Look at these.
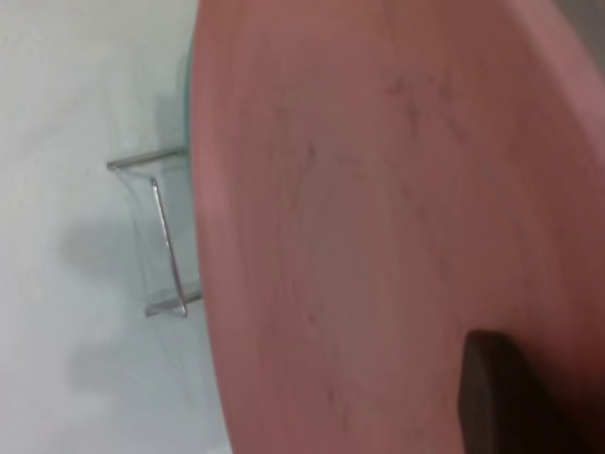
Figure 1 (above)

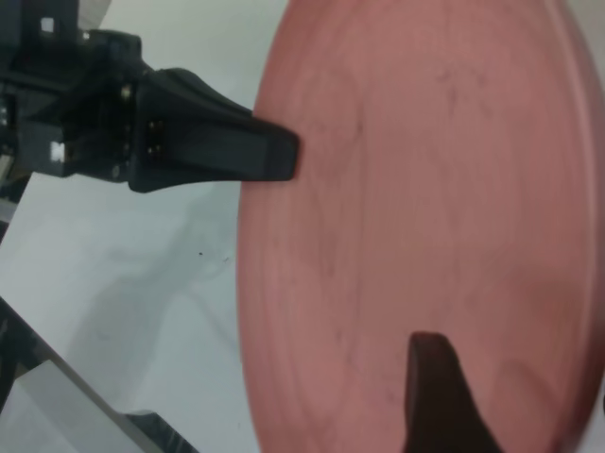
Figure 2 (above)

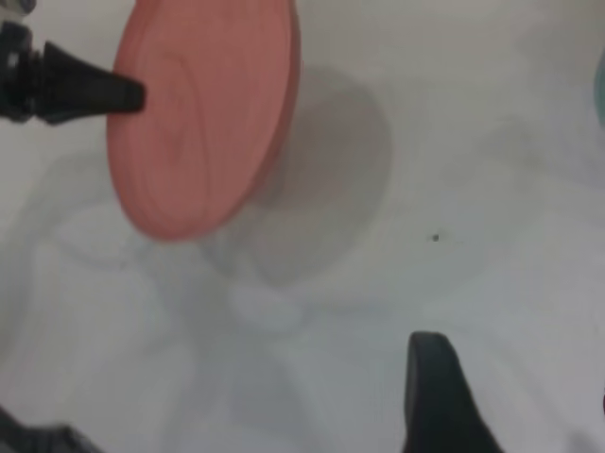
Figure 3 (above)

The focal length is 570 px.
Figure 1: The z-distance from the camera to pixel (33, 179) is 31.6 centimetres.
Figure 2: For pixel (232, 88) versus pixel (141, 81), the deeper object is pixel (232, 88).
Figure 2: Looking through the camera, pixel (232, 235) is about 49.1 centimetres away.
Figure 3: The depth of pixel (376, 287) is 40.4 centimetres.
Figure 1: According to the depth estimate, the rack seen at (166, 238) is 34.2 centimetres from the camera.
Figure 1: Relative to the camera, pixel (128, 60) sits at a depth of 33.5 centimetres.
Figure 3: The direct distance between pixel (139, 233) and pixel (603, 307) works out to 38.3 centimetres.
